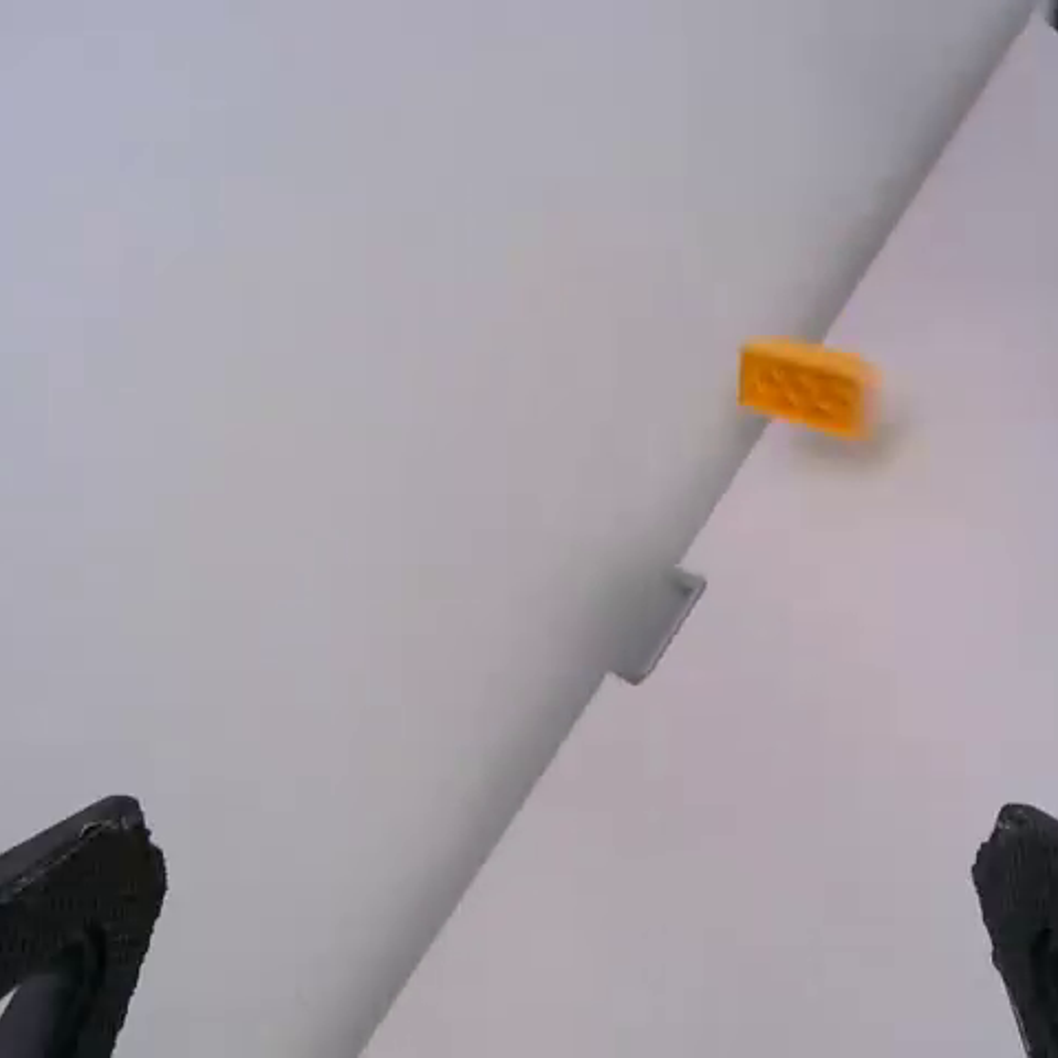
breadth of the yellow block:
3.9 centimeters
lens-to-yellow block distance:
42.6 centimeters
